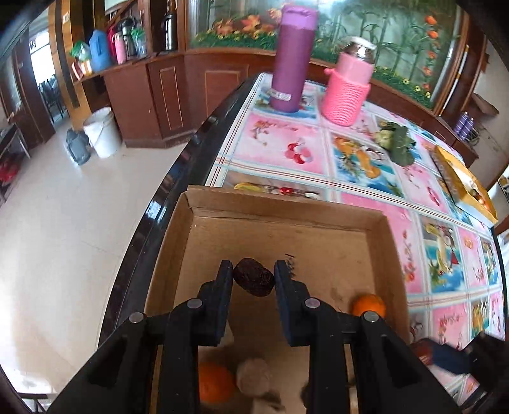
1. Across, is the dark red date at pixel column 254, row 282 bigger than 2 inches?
no
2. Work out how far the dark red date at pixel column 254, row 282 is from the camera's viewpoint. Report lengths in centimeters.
12
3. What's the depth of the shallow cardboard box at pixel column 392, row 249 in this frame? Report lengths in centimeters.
15
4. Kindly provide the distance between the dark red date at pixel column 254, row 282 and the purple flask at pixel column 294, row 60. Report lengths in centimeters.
34
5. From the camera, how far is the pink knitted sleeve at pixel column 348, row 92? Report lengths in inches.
11
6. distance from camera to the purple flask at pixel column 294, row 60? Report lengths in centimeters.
25
